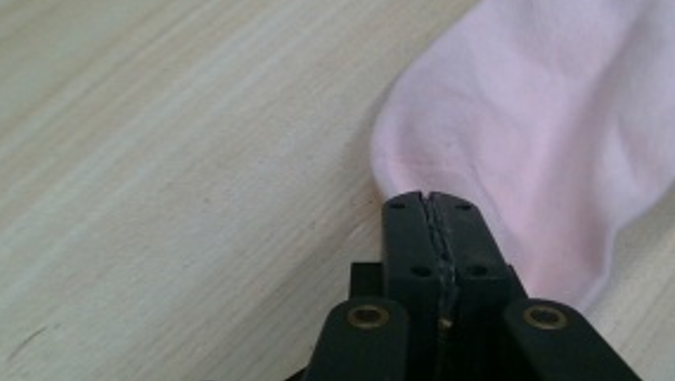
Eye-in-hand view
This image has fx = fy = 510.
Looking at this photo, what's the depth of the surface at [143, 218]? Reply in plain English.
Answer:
Looking through the camera, the surface at [143, 218] is about 12.7 cm away.
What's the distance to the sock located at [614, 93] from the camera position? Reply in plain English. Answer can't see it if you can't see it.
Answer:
From the lens, the sock located at [614, 93] is about 12.8 cm away.
